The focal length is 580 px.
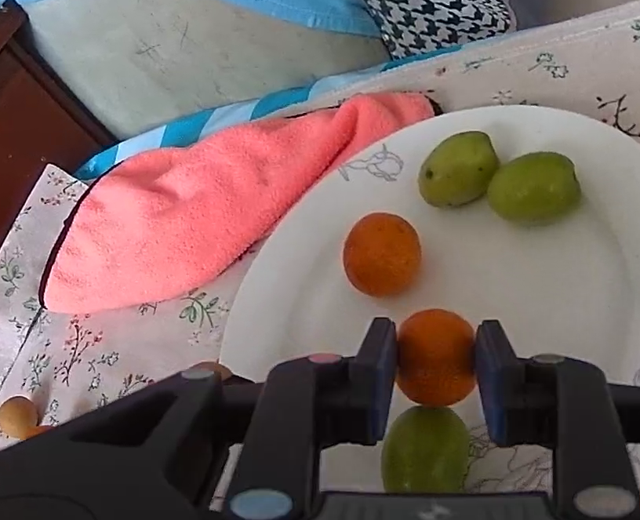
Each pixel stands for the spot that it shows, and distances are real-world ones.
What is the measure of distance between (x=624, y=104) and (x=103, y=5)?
38.5 centimetres

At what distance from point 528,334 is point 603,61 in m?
0.151

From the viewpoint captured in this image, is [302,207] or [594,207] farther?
[302,207]

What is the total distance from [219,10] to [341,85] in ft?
0.336

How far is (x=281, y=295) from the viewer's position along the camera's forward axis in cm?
27.1

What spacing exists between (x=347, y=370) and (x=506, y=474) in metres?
0.101

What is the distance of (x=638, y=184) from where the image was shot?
192 mm

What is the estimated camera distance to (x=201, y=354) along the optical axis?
297 mm

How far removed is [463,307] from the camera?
0.221 meters

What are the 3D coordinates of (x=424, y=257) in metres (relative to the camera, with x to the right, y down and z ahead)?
(0.044, -0.001, 0.243)

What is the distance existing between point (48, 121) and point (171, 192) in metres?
0.246

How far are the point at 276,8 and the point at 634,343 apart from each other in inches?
11.73

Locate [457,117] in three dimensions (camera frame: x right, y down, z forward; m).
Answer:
(0.064, -0.067, 0.265)

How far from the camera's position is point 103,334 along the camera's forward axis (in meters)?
0.362

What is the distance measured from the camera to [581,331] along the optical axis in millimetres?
186

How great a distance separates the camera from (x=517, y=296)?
0.687ft

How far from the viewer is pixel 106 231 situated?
1.243ft

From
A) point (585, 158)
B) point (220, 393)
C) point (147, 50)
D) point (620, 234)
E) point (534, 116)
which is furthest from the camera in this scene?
point (147, 50)

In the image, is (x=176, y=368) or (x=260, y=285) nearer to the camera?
(x=260, y=285)

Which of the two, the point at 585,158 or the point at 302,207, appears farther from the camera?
the point at 302,207

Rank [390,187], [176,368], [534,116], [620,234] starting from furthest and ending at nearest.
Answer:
1. [176,368]
2. [390,187]
3. [534,116]
4. [620,234]

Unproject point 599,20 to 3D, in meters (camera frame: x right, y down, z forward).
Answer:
(0.148, -0.129, 0.269)

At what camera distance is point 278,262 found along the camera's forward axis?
0.918ft
